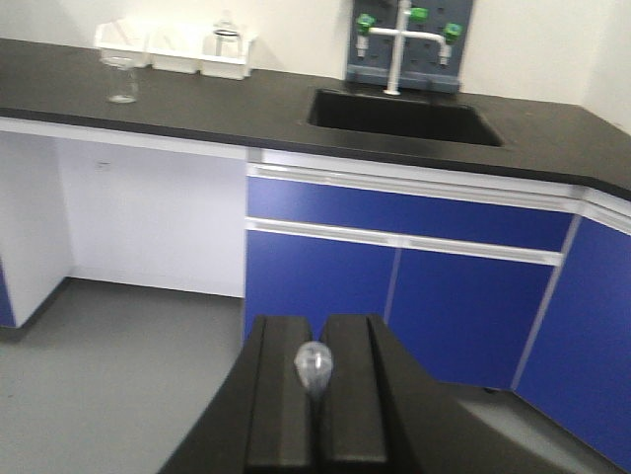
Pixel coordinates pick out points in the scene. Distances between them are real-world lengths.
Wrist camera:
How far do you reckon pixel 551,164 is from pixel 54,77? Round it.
~130cm.
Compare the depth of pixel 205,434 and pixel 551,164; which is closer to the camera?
Pixel 205,434.
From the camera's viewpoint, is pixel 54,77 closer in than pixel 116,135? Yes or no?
No.
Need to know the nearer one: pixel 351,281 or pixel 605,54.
Pixel 351,281.
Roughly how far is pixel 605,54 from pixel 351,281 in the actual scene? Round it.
~113cm.
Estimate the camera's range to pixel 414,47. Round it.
~162cm.
